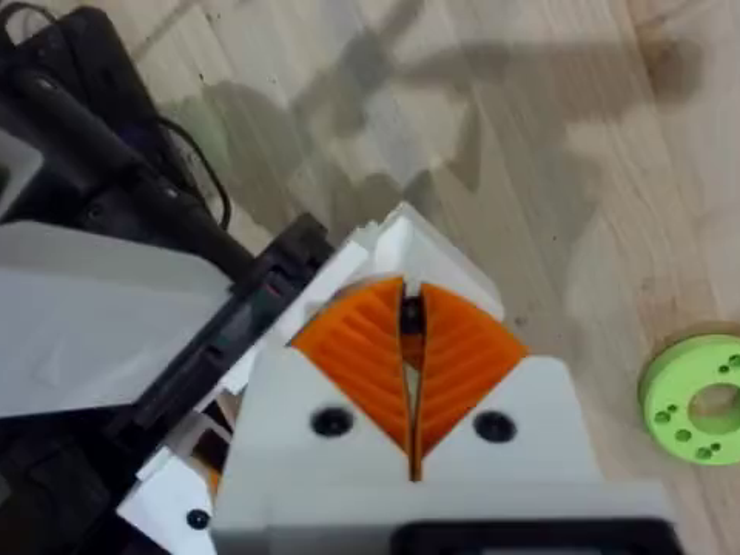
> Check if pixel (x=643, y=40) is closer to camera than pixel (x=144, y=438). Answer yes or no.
no
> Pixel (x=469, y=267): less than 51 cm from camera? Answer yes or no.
yes
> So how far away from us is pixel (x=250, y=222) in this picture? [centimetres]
Roughly 38.7 cm.
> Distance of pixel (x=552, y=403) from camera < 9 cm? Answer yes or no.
no
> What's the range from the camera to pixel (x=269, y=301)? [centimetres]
19.1 cm.
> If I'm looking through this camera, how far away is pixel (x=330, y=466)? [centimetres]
The depth is 12.7 cm.
